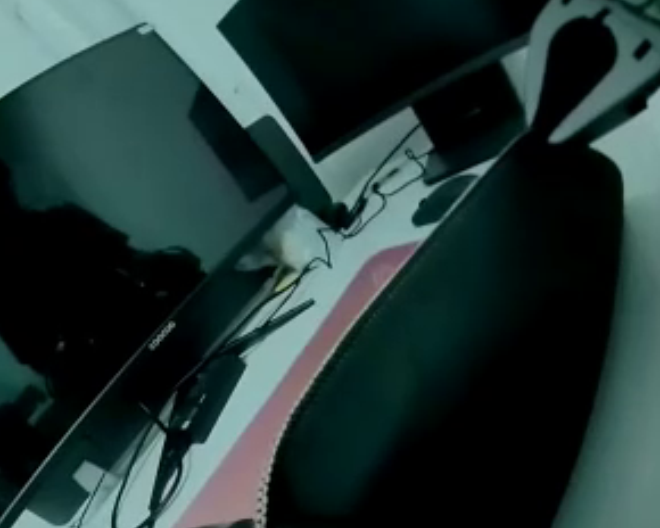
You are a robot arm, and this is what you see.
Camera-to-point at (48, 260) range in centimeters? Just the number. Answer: 30.7
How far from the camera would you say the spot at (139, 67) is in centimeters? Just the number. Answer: 43.0
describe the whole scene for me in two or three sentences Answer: the camera is tilted over a white desk with two dark screens, and the one on the left shows a murky reflection. black cables, a crumpled whitish item, a dark mouse-like object and a pink mat are on the desk. a large dark object with a rounded end and a pale textured edge fills much of the right side, with part of a light-colored gripper at the top right corner.
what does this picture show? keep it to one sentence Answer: a tilted view of a white desk with two dark monitors, some black cables and a pink mat, partly blocked by a big dark object with a light, stitched-looking edge.
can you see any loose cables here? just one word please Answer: yes
